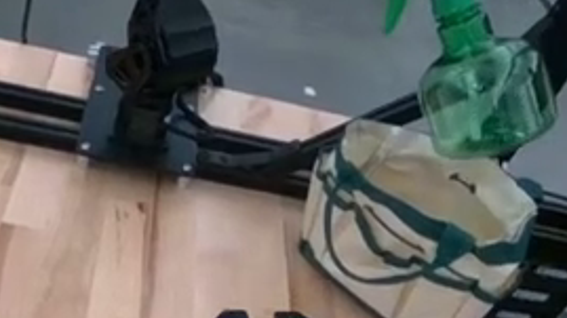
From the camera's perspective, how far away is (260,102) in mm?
889

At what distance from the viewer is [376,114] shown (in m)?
0.707

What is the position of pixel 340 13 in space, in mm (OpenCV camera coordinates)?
(250, -668, 3316)

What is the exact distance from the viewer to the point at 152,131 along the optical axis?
27.40 inches

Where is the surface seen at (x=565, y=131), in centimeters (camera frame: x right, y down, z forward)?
(118.2, -10.5, 307.2)

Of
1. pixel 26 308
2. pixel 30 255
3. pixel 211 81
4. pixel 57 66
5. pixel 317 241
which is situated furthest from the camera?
pixel 211 81

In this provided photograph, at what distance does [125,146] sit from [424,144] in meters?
0.298

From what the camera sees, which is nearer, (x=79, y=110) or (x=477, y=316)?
(x=477, y=316)

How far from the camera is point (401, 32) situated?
11.005ft

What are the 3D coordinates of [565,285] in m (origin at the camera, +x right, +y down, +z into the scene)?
(0.343, 0.157, 0.868)

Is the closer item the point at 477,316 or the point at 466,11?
the point at 466,11

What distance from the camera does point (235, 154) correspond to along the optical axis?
769 millimetres

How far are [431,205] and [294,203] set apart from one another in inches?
5.77

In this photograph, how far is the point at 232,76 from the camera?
2.604 m

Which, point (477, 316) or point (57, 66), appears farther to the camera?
point (57, 66)

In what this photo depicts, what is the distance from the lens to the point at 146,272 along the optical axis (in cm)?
61.3

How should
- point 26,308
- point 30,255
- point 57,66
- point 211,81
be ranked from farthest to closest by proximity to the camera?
point 211,81 → point 57,66 → point 30,255 → point 26,308

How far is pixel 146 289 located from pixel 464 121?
0.303 meters

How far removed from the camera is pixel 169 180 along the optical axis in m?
0.722

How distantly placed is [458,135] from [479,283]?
14.7cm

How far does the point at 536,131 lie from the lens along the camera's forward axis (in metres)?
0.497

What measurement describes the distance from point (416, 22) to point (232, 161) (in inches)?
115.30

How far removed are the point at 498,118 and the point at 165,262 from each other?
12.49 inches
